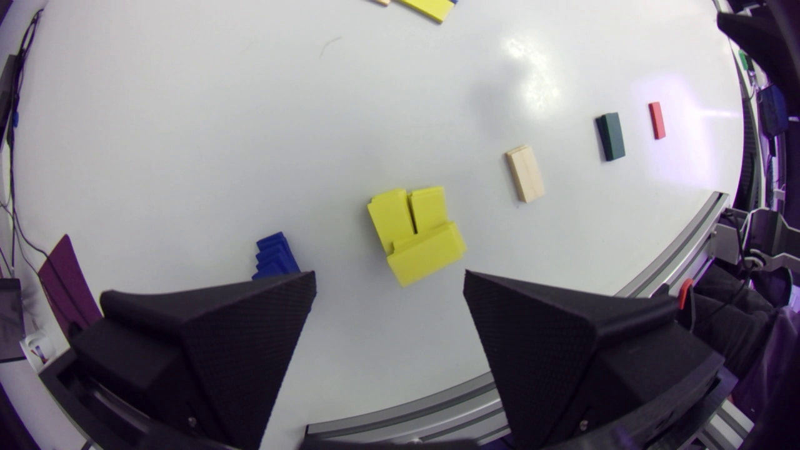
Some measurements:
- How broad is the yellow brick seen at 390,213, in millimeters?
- approximately 23 mm
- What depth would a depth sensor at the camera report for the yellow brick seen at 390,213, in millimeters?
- approximately 176 mm
